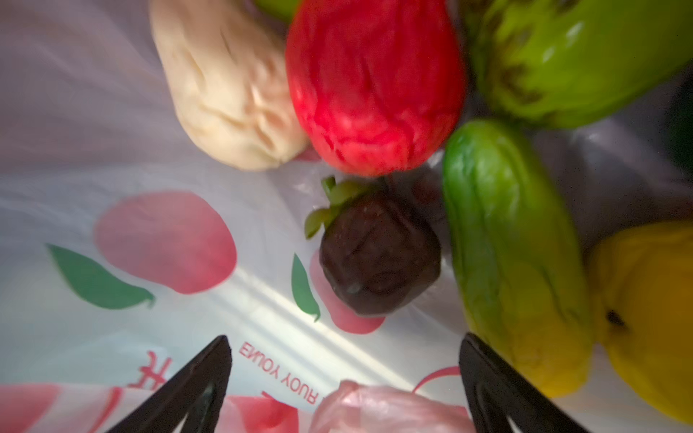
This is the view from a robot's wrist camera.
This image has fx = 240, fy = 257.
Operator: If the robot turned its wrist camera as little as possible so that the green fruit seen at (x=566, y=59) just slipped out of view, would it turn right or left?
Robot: Left
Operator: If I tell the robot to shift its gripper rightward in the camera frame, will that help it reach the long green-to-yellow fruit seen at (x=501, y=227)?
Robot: Yes
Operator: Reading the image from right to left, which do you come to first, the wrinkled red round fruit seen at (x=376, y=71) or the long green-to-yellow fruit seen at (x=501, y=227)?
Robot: The long green-to-yellow fruit
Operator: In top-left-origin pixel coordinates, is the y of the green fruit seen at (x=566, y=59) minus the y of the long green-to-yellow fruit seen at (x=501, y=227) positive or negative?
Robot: Negative
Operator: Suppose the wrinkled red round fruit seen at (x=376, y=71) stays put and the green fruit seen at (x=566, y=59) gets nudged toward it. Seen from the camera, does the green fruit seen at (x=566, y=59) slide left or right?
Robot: Left
